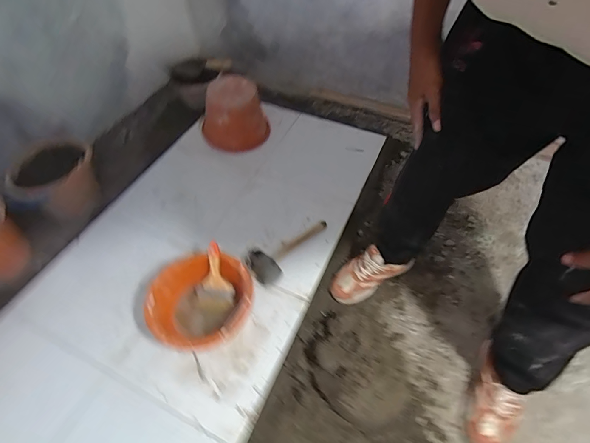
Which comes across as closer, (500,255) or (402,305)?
(402,305)

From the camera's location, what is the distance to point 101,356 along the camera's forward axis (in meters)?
0.90

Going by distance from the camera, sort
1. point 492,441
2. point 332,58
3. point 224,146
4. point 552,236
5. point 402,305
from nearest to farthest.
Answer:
point 552,236 < point 492,441 < point 402,305 < point 224,146 < point 332,58

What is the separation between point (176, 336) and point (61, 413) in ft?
1.29

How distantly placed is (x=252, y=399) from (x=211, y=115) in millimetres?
991

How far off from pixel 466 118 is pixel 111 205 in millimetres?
1119

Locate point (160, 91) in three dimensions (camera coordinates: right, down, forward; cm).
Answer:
(-71.6, -69.4, 177.0)

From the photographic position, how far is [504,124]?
0.57m

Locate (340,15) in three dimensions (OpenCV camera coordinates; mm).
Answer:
(198, -886, 1429)

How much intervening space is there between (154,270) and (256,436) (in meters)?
0.57

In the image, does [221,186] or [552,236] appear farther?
[221,186]

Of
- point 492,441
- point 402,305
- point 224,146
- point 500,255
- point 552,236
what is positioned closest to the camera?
point 552,236

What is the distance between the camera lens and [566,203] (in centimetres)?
53.0

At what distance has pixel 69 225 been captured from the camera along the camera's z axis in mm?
1264

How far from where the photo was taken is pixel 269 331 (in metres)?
0.92

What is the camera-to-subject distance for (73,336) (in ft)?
3.03

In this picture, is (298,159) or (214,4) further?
(214,4)

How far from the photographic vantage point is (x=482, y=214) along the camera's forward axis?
1.22 m

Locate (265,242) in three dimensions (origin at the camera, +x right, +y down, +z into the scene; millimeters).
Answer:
(-99, 71, 1106)

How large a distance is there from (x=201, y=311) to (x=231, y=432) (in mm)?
292

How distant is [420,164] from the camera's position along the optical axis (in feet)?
2.14

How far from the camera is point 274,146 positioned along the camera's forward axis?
4.540 feet

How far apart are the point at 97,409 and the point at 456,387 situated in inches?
36.15
